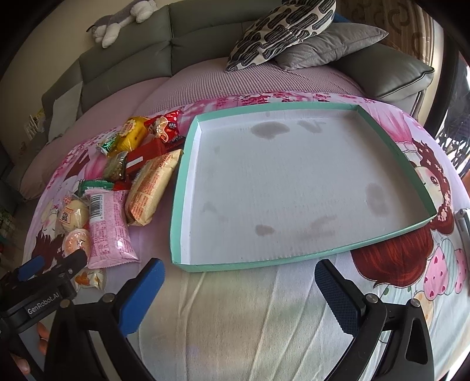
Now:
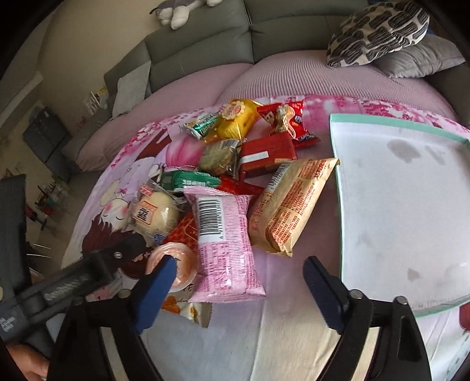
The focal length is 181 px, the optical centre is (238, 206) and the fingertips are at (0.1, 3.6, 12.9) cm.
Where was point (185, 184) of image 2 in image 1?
[87, 189]
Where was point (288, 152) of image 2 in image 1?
[156, 153]
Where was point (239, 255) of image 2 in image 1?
[112, 228]
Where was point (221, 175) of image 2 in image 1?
[117, 180]
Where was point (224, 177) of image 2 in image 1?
[117, 182]
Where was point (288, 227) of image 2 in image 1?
[140, 204]
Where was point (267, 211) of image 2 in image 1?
[129, 196]
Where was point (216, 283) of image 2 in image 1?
[99, 248]
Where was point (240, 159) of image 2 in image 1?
[126, 166]
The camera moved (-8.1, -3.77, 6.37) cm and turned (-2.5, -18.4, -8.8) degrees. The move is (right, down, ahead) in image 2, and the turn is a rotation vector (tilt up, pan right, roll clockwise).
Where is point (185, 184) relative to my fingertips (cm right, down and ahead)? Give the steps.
In image 1: (87, 189)
Lens distortion: too large to triangulate
Estimated depth ~ 19.0 cm
Right of the camera ~ -5.7 cm
Down from the camera ~ -2.4 cm
From the fingertips = (right, down, depth) - fingertips = (-5.7, -2.4, 19.0) - (0.1, 3.6, 12.9) = (-5.8, -6.0, 6.1) cm
Between the fingers? no
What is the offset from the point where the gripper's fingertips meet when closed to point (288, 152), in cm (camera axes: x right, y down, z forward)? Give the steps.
In image 1: (156, 153)
Lens distortion: too large to triangulate
Estimated depth ~ 18.8 cm
Right of the camera ~ 5.6 cm
Down from the camera ~ -6.0 cm
From the fingertips = (right, down, depth) - fingertips = (5.6, -6.0, 18.8) - (0.1, 3.6, 12.9) = (5.5, -9.6, 5.9) cm
Between the fingers? no
